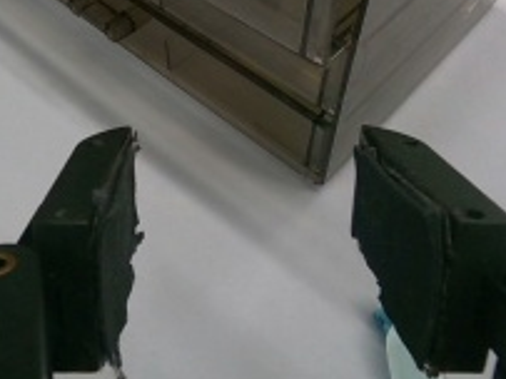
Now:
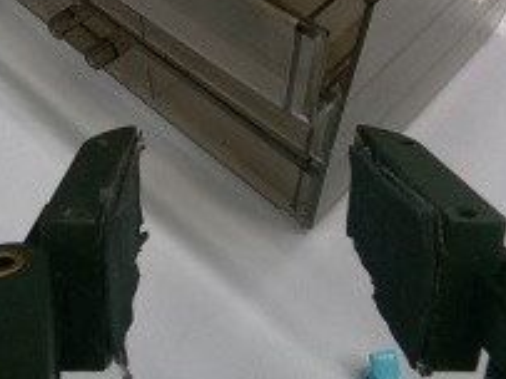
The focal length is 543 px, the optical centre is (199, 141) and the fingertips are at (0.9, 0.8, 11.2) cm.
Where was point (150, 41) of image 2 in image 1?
[169, 10]
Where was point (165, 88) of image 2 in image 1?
[181, 59]
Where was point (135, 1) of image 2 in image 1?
out of view
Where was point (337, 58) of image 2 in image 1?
[347, 10]
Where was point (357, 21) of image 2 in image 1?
out of view
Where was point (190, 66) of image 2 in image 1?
[208, 31]
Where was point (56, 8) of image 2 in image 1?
out of view
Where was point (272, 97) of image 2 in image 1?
[287, 43]
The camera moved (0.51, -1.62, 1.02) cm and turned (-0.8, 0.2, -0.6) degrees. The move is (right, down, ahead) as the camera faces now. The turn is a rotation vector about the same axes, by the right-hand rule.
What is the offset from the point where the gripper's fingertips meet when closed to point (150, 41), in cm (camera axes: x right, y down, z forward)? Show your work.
In image 1: (169, 10)
Lens distortion: small
With the camera's turn undone = (169, 10) rotated by (0.8, -0.2, 0.6) degrees = (168, 2)
Disparity in y = 2 - 41 = -39 px
Pixels from centre = 2 - 141 = -139 px
Depth = (focal length * move down - pixels from centre * move ahead) / disparity = (543 * (-1.62) - (-139) * 1.02) / (-39) = (-879.66 - (-141.78)) / (-39) = -737.88 / (-39) = 18.9 cm
Right of the camera = (x - centre x) * depth / focal length = (150 - 199) * 18.9 / 543 = -1.7 cm
Down from the camera = (y - centre y) * depth / focal length = (41 - 141) * 18.9 / 543 = -3.5 cm
From the fingertips = (right, down, depth) - fingertips = (-1.7, -3.5, 18.9) - (0.9, 0.8, 11.2) = (-2.6, -4.3, 7.7) cm
If I closed now, would that point be between the fingertips? no
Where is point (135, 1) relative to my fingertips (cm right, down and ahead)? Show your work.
In image 1: out of view, so can't triangulate
Depth ~ 14.9 cm
Right of the camera = (x - centre x) * depth / focal length = (135 - 199) * 14.9 / 543 = -1.8 cm
Down from the camera = (y - centre y) * depth / focal length = (1 - 141) * 14.9 / 543 = -3.8 cm
From the fingertips = (right, down, depth) - fingertips = (-1.8, -3.8, 14.9) - (0.9, 0.8, 11.2) = (-2.7, -4.6, 3.7) cm
If I closed now, would that point be between the fingertips? no
